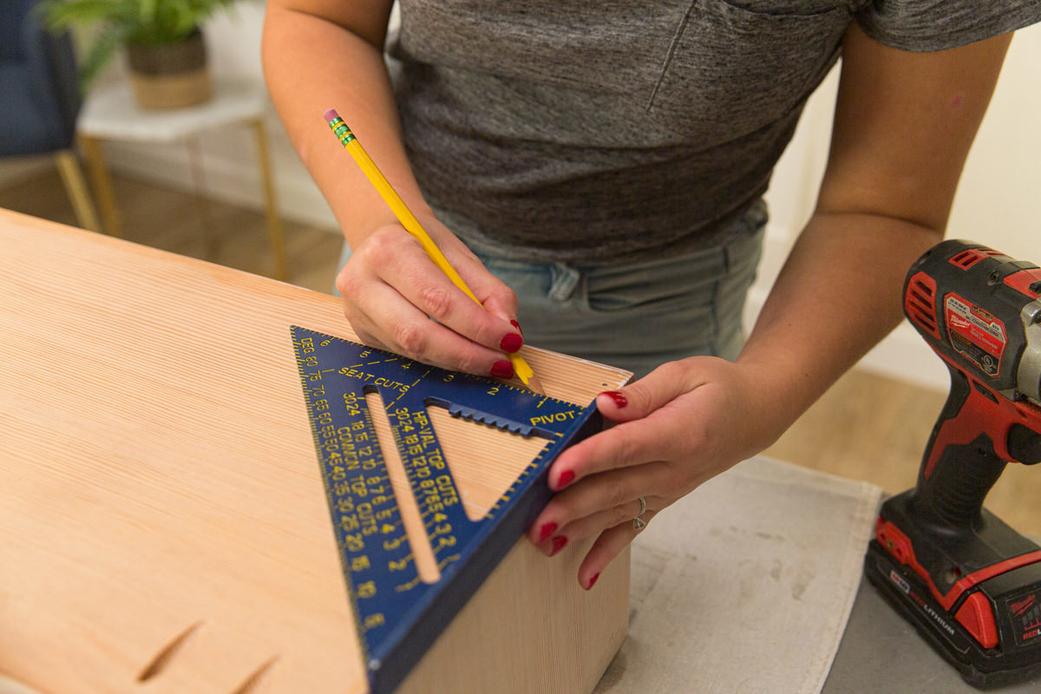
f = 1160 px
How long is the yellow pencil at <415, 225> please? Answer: 19.1 centimetres
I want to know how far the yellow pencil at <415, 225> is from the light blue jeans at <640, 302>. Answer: 21.4 centimetres
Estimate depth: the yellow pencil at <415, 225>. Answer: 62.5 centimetres
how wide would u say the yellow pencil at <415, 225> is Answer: 0.8 centimetres
